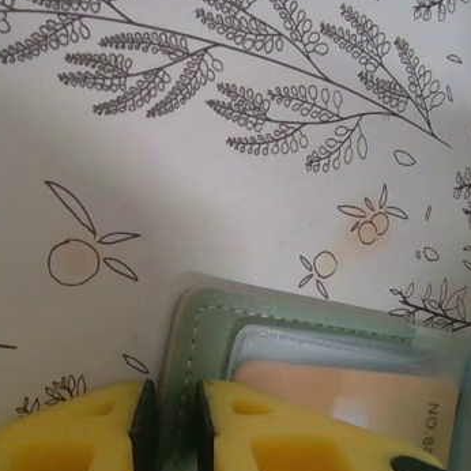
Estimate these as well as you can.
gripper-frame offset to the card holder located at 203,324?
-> Right 0.2 in, up 0.4 in, forward 0.3 in.
